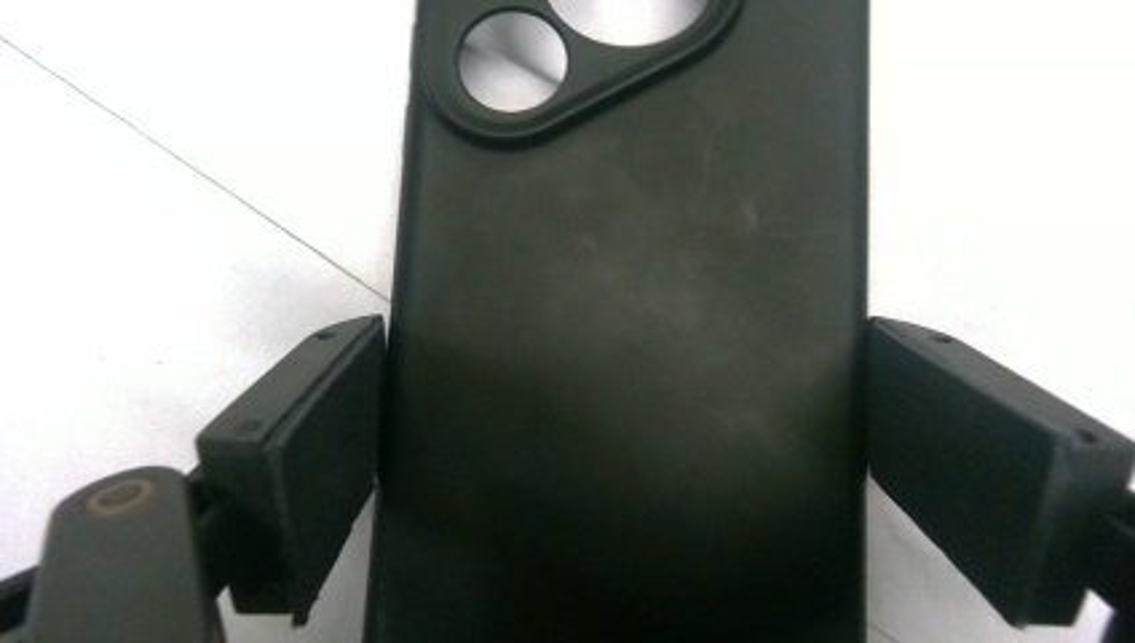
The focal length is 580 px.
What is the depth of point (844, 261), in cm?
8.5
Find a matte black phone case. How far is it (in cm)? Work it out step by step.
Pixel: (619, 475)
Opposite edges: (394, 319), (862, 323)
Span in pixels = sqrt((862 - 394)^2 + (323 - 319)^2) = 468 px
Actual span ≈ 6.9 cm
Depth = focal length * actual span / span in pixels = 580 * 6.9 / 468 = 8.6 cm
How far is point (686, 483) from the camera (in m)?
0.084
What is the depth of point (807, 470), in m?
0.084
